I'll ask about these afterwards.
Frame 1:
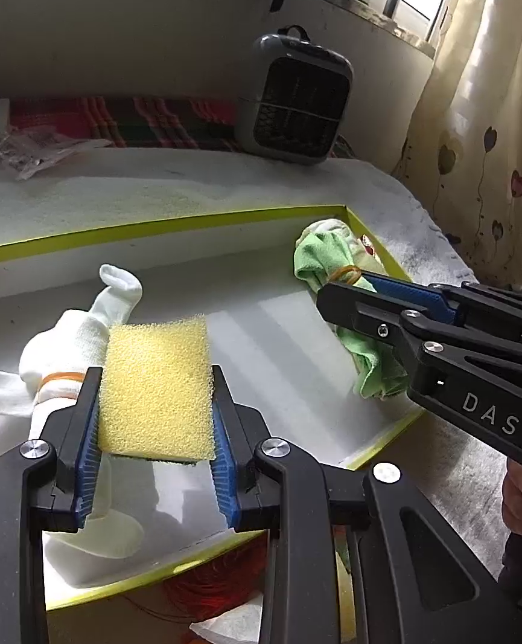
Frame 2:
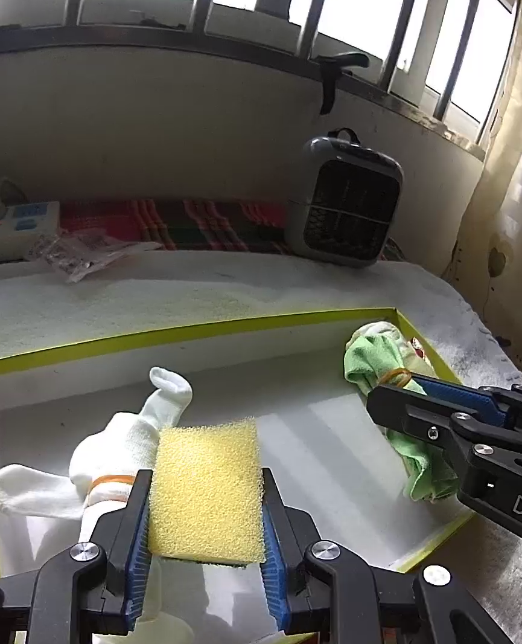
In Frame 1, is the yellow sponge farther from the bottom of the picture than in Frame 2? Yes
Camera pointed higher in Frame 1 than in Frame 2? No
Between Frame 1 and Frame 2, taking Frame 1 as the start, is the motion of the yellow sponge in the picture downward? Yes
